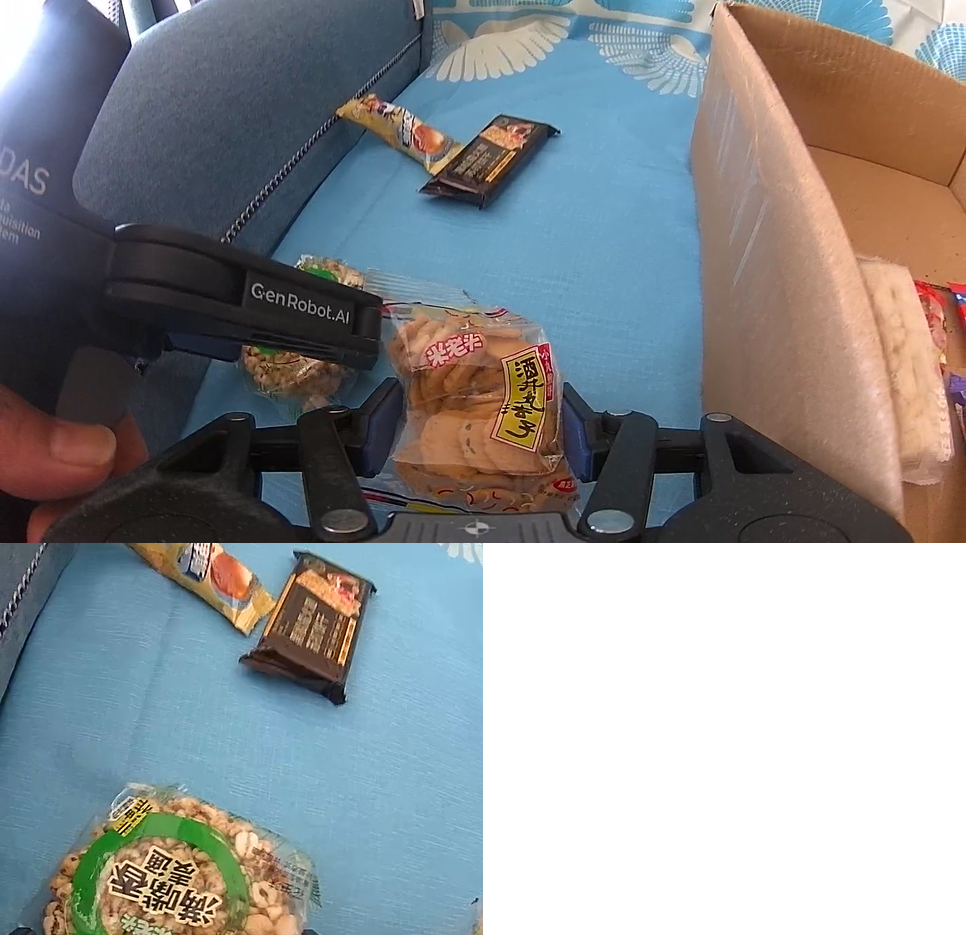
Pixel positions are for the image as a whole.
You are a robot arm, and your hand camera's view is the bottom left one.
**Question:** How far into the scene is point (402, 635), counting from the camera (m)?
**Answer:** 0.300 m

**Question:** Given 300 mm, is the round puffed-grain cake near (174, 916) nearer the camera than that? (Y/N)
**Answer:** Y

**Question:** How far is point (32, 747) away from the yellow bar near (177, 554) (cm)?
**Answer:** 12.6 cm

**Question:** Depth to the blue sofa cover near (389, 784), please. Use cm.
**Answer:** 23.6 cm

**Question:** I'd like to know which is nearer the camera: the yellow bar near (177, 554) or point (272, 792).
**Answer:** point (272, 792)

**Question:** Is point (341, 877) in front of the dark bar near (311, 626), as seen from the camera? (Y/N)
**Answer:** Y

